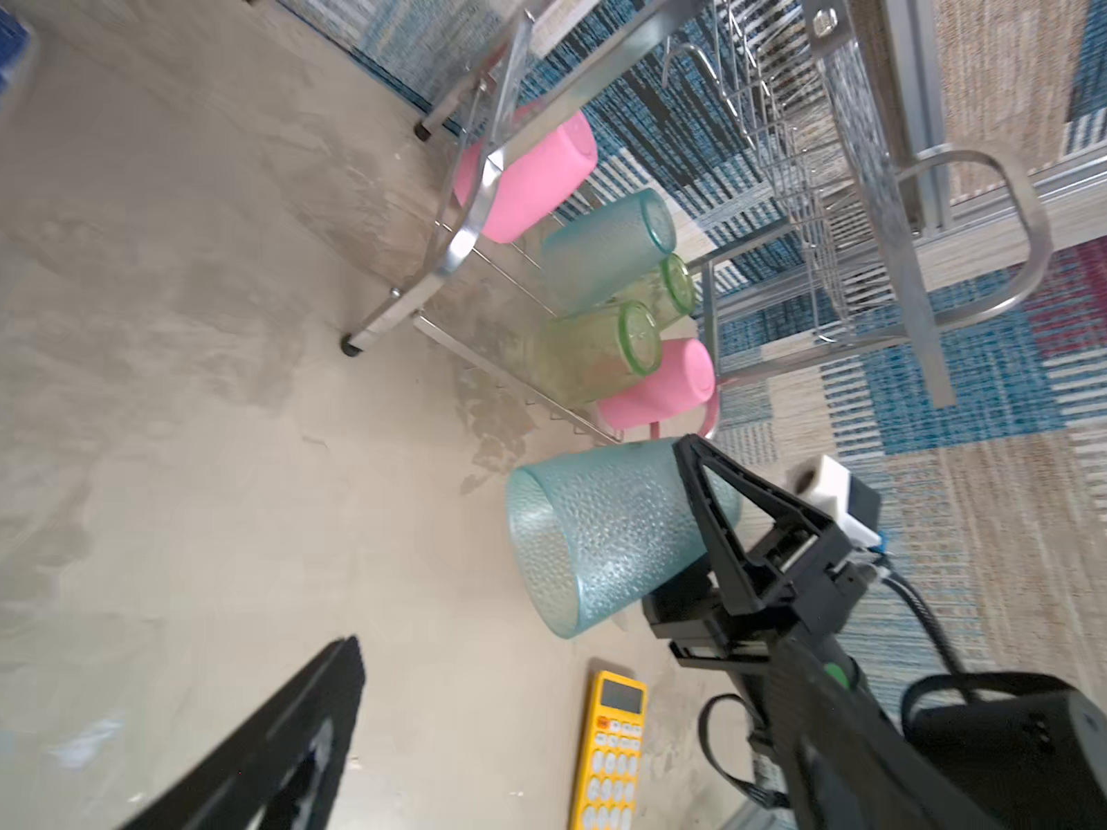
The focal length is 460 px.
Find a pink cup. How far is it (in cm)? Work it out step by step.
Position in the image: (675, 387)
Edges: (599, 410), (710, 359)
Size in the image = √((710 - 599)² + (410 - 359)²) = 122 px
True size ≈ 11.9 cm
Depth = focal length × true size / size in the image = 460 × 11.9 / 122 = 44.9 cm
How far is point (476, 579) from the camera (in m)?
0.386
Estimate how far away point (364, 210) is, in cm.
38.1
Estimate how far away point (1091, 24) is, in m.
0.438
